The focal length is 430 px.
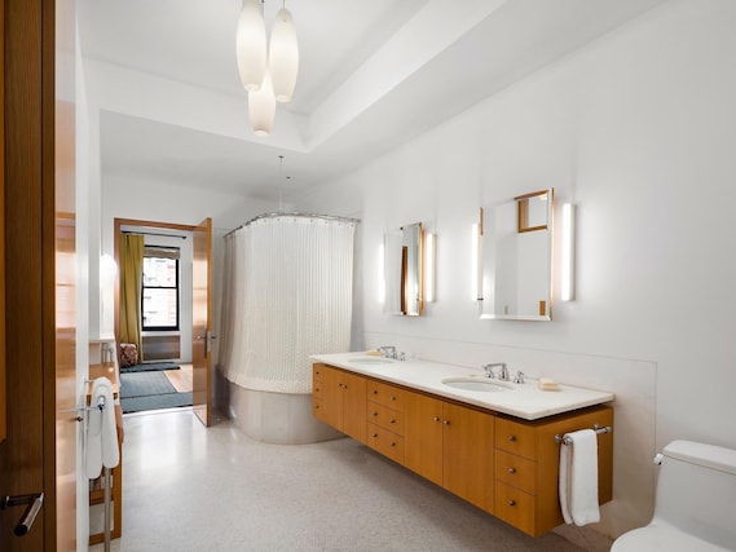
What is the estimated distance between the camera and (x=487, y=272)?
287 centimetres

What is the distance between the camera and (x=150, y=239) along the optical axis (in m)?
8.54

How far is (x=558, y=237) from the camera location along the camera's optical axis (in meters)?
2.47

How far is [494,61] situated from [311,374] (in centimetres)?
289

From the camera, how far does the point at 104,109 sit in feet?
10.0

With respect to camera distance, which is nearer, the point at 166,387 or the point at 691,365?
the point at 691,365

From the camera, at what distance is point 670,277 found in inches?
79.0

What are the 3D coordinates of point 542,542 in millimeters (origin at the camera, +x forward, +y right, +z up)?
(2339, 933, -1427)

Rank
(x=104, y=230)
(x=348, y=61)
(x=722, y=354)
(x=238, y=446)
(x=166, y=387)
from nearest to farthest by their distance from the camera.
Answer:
1. (x=722, y=354)
2. (x=348, y=61)
3. (x=238, y=446)
4. (x=104, y=230)
5. (x=166, y=387)

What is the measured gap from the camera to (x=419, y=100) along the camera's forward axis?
2.91 meters

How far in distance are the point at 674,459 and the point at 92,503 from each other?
3146mm

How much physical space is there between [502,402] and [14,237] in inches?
74.5

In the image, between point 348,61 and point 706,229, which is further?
point 348,61

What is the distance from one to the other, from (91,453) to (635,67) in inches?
120

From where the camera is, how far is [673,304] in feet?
6.56

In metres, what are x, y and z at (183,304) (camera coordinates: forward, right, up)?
(8.69, -3.76, -0.58)

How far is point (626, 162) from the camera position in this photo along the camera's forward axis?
7.15 feet

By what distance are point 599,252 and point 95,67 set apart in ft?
11.5

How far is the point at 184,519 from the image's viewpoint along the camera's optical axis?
2.57 meters

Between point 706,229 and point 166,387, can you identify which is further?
point 166,387

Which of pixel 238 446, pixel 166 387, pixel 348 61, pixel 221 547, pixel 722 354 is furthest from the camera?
pixel 166 387

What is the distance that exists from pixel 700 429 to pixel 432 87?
7.48ft

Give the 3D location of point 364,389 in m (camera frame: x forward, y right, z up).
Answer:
(3.07, -0.03, -0.81)
